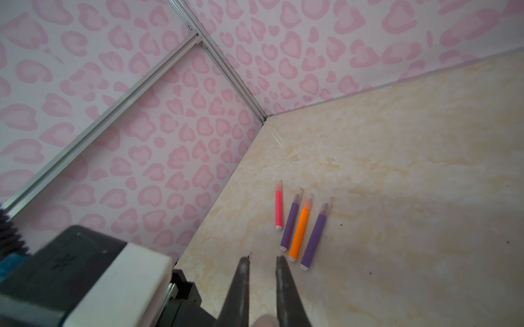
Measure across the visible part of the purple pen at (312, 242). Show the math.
Physical size ≈ 12.5 cm
Edges: (303, 269), (328, 202)
Apparent size = √((328 − 303)² + (269 − 202)²) = 72 px
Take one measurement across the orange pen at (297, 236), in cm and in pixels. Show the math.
Physical size ≈ 12.6 cm
Edges: (291, 261), (308, 197)
Apparent size = √((308 − 291)² + (261 − 197)²) = 66 px
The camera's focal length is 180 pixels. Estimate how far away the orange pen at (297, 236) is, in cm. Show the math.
Distance = focal length × physical size / apparent size = 180 × 12.6 / 66 = 34.4 cm
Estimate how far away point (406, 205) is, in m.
0.287
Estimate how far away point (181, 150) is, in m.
0.670
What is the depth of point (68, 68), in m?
0.485
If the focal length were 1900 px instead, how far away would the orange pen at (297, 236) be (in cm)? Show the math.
Distance = focal length × physical size / apparent size = 1900 × 12.6 / 66 = 362.7 cm
